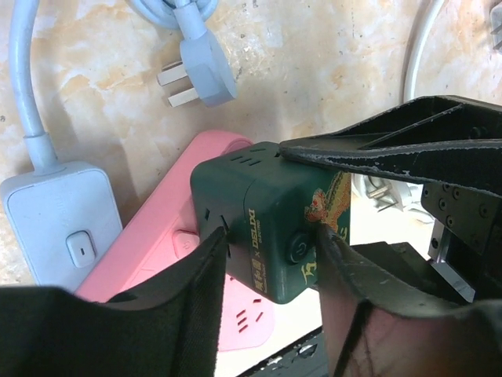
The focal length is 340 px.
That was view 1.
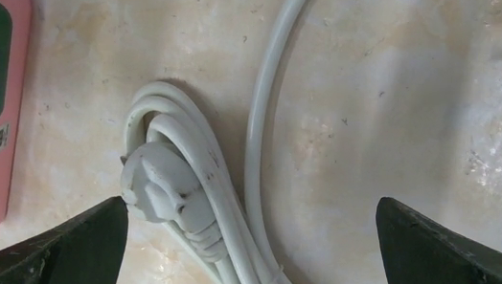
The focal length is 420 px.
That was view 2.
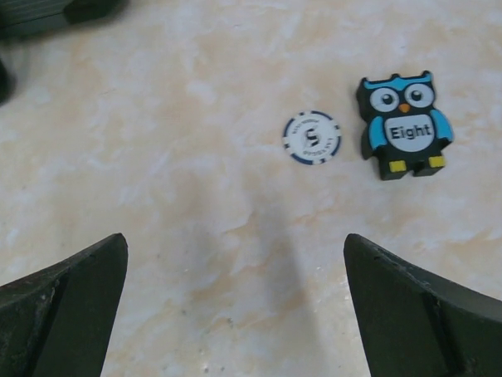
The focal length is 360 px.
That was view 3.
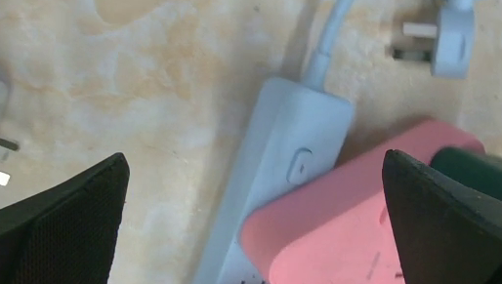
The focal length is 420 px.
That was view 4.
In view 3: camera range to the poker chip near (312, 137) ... 10in.
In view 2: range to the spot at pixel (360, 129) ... 7in.
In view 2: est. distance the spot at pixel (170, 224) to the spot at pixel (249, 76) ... 3in.
